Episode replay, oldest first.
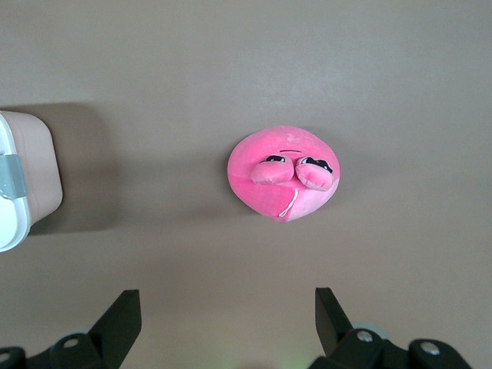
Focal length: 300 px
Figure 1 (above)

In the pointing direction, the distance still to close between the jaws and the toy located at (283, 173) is 0.231 meters.
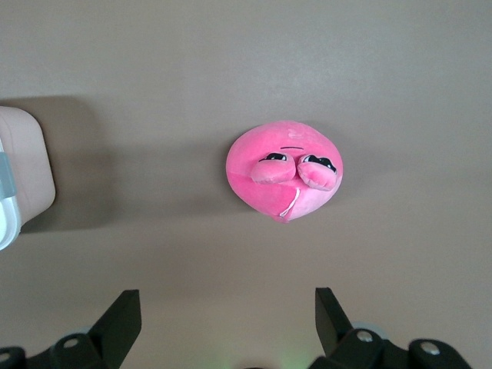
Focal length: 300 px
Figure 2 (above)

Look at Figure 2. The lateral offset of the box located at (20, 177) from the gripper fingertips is 0.332 meters left.
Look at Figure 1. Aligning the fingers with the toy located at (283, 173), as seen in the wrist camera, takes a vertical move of 0.049 meters up.
